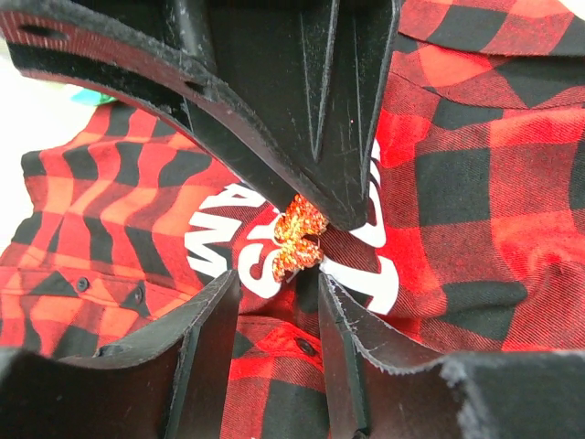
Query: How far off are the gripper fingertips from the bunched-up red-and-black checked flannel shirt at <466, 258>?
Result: 9.7 centimeters
